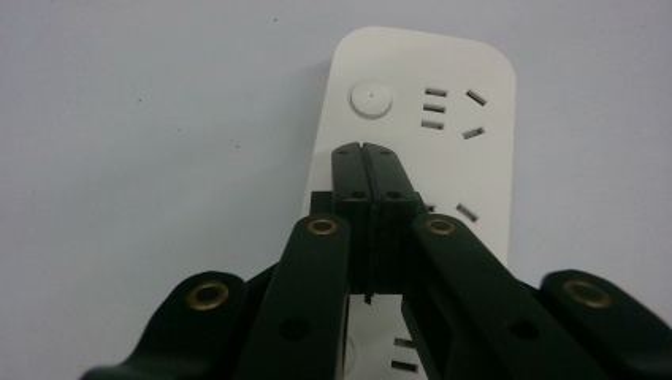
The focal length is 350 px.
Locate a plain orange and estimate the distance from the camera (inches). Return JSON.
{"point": null, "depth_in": null}

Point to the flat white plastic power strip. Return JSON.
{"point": [444, 159]}

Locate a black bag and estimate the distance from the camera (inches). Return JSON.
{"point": null, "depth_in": null}

